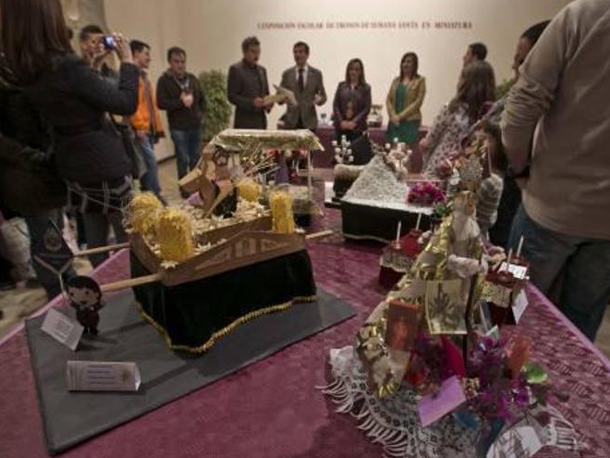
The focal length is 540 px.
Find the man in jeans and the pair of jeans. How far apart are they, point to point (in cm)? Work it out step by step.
Man in jeans: pixel (147, 119), depth ≈ 478.2 cm
Pair of jeans: pixel (575, 268), depth ≈ 200.4 cm
Gap across the image ≈ 263.4 cm
Depth gap = 478.2 − 200.4 = 277.8 cm
Distance = √(gap across the image² + depth gap²) = √(263.4² + 277.8²) = 382.8 cm
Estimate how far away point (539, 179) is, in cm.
192.2
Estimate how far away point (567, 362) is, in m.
1.577
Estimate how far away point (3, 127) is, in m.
2.370
